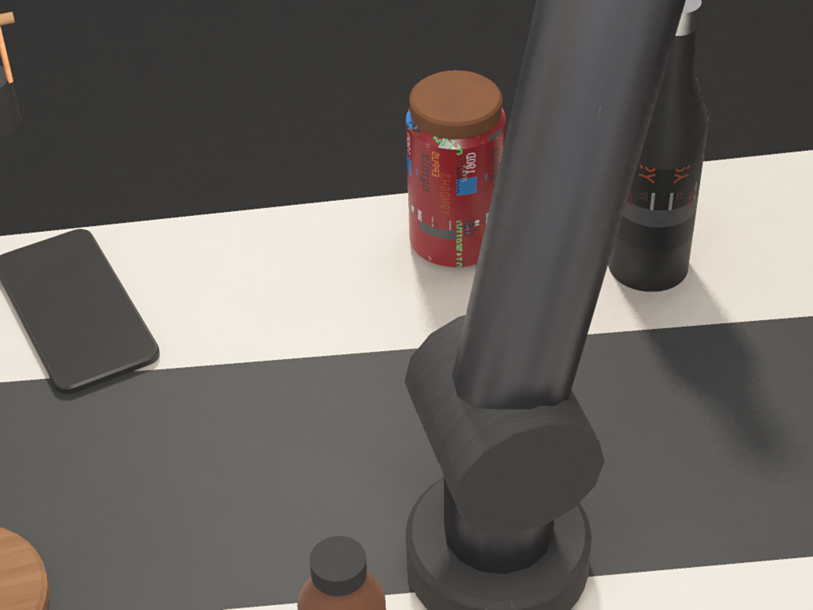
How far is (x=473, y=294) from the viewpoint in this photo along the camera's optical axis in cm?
83.0

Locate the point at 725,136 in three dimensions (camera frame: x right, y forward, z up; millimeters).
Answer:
(536, 2661, 284)

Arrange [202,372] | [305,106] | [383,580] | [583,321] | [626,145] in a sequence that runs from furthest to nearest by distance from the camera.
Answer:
[305,106] > [202,372] > [383,580] > [583,321] > [626,145]

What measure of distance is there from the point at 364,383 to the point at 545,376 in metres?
0.292

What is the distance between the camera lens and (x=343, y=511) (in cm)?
102.2

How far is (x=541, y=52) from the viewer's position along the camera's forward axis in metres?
0.721

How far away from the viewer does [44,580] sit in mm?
972

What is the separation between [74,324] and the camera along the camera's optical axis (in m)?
1.141

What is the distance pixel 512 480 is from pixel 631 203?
325 mm

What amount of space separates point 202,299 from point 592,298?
1.429ft

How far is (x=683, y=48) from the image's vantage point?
1037 millimetres

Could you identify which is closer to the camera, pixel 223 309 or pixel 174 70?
pixel 223 309

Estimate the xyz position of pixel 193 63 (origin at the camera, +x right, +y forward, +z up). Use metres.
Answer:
(-0.384, 2.847, 0.434)

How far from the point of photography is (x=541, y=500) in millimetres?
878

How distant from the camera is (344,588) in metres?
0.831

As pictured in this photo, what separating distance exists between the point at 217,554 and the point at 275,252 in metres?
0.287

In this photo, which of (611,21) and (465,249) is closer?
(611,21)
